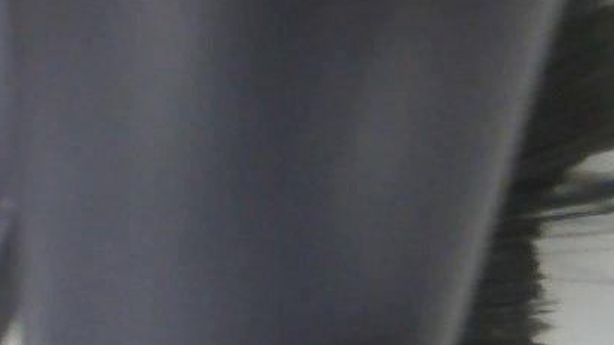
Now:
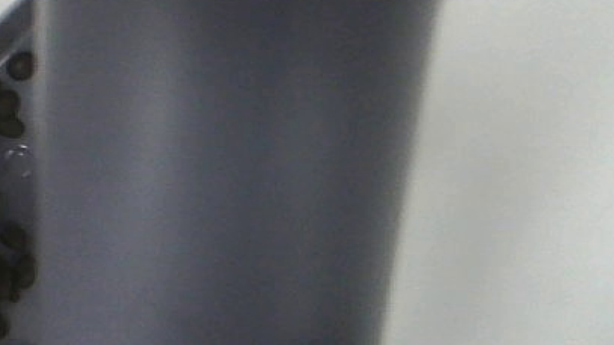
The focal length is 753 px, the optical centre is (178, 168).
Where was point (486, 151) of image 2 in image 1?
out of view
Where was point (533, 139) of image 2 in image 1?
out of view
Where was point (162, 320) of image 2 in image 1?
moved
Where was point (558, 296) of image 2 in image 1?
out of view
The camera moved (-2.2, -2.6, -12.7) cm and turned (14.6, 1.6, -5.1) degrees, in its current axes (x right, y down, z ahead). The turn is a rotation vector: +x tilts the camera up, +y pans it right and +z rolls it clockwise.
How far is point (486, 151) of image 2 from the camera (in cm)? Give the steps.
Match in image 1: out of view, so can't triangulate
Estimated depth ≈ 23.4 cm
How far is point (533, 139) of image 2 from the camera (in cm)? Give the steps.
Match in image 1: out of view, so can't triangulate
Estimated depth ≈ 23.3 cm
